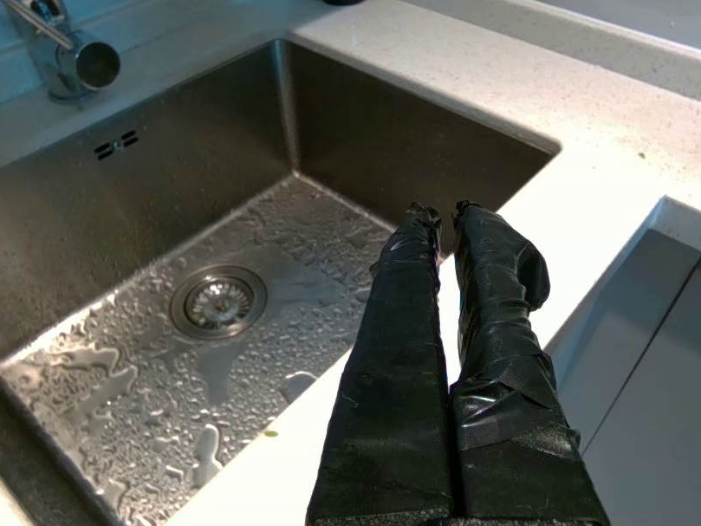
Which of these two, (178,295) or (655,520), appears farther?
(655,520)

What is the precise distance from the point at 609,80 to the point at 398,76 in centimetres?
22.7

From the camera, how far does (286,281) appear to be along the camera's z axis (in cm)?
69.5

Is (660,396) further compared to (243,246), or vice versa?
(243,246)

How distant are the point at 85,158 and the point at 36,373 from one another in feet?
0.757

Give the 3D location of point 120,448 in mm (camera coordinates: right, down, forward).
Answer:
(-219, 179, 556)

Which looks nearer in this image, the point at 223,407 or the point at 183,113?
the point at 223,407

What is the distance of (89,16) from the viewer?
25.04 inches

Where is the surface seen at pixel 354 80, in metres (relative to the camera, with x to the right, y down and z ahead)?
(0.008, -0.212, 0.669)

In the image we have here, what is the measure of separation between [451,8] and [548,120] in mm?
242

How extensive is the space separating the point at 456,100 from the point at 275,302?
0.991 ft

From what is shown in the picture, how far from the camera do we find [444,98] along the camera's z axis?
1.965 feet

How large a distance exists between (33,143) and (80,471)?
313 millimetres

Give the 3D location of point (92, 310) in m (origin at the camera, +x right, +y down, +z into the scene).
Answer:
(-0.293, 0.055, 0.668)

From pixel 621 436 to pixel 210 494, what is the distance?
1.950 ft

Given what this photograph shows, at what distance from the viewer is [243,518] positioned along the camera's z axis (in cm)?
29.2

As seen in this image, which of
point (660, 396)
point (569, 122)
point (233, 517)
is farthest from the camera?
point (660, 396)

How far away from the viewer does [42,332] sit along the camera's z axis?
640 mm

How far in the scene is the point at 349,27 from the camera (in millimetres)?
704

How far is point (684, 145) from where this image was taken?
52.1 centimetres

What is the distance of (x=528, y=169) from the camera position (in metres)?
0.564

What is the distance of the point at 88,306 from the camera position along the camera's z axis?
0.668 m

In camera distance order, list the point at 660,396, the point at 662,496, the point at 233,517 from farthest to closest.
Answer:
the point at 662,496, the point at 660,396, the point at 233,517
